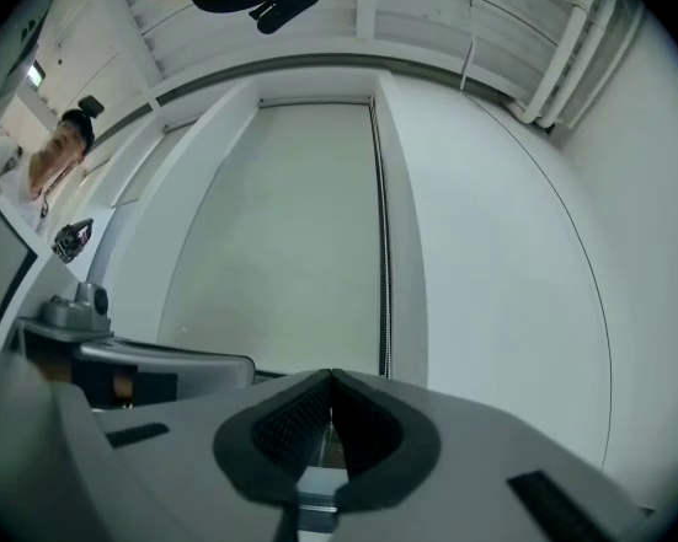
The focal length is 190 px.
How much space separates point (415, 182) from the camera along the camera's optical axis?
16.43 inches

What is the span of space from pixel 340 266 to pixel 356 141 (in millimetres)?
664

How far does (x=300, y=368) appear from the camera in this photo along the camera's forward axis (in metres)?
0.448

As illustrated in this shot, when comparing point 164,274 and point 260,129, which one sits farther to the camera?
point 260,129

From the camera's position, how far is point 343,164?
737 millimetres

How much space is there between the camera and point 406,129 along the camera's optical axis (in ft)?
1.723

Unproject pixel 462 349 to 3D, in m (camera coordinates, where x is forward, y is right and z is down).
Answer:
(0.274, 0.215, 0.134)

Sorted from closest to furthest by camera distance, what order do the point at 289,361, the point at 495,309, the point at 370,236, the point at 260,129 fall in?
the point at 495,309, the point at 289,361, the point at 370,236, the point at 260,129

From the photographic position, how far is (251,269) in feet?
1.795

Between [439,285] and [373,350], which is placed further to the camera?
[373,350]

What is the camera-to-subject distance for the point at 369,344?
480 mm

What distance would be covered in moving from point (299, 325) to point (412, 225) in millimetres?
384

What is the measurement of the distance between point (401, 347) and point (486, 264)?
0.266m

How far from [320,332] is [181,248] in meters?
0.601

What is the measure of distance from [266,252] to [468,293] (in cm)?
55.3

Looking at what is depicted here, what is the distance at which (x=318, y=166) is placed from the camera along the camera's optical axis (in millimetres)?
727

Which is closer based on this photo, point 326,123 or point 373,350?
point 373,350

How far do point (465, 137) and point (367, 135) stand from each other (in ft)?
1.552

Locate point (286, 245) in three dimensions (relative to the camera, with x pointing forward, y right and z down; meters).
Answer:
(0.583, -0.170, -0.084)

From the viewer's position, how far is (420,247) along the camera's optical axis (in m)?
0.356

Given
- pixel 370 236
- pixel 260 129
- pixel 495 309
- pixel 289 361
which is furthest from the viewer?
pixel 260 129

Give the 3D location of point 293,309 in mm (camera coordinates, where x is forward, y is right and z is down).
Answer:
(508, -129, 107)

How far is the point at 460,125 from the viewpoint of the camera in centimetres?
58.8
